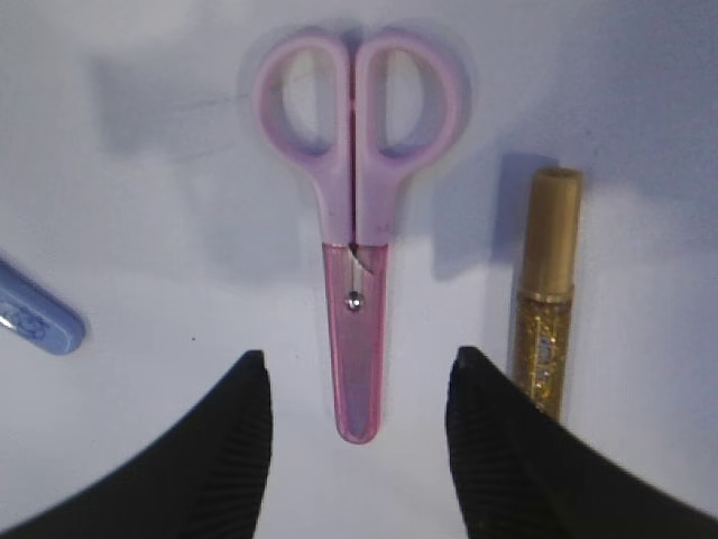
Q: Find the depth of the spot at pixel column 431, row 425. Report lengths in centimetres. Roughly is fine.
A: 18 cm.
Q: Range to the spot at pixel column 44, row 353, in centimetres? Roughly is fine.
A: 19 cm.
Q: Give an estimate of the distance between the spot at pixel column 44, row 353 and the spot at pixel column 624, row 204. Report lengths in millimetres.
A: 187 mm.
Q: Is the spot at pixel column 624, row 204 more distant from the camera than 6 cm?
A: Yes.
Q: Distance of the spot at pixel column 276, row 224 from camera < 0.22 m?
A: Yes.
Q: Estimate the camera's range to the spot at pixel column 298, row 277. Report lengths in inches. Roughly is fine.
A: 6 in.
